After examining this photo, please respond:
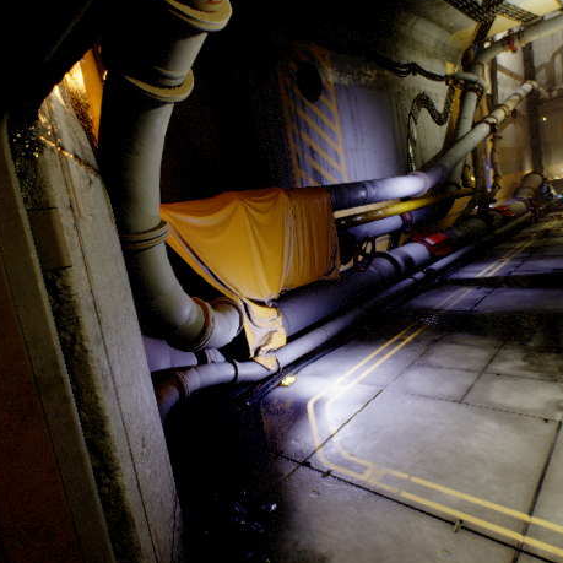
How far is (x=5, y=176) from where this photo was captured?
102cm

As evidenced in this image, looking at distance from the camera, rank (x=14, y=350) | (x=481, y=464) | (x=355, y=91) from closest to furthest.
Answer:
(x=14, y=350)
(x=481, y=464)
(x=355, y=91)

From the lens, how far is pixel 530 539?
7.92 feet

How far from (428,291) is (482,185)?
11.4m

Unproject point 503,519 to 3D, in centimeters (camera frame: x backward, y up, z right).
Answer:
(-257, -143, 132)

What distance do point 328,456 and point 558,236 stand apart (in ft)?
39.1

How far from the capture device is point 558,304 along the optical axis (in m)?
6.31

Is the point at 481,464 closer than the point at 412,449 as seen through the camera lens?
Yes

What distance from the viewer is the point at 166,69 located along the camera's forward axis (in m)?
1.75

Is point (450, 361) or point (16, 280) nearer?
point (16, 280)

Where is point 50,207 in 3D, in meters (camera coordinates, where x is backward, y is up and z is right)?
(-1.16, 0.23, -0.73)

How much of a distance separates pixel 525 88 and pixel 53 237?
23.5 m

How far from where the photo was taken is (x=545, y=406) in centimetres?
371

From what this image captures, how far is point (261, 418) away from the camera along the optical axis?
4.15 metres

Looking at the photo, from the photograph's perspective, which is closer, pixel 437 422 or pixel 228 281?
pixel 437 422

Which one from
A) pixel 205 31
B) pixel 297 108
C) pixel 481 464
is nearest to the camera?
pixel 205 31

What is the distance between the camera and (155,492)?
1962 millimetres

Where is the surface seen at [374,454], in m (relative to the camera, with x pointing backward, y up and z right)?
(-3.34, -1.41, 0.74)

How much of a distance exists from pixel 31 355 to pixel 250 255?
426 centimetres

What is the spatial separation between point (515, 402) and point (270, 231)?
3458 millimetres

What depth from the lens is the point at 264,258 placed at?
5.50 m

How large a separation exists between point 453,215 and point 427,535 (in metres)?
14.3

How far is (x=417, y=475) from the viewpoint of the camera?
3.03 meters
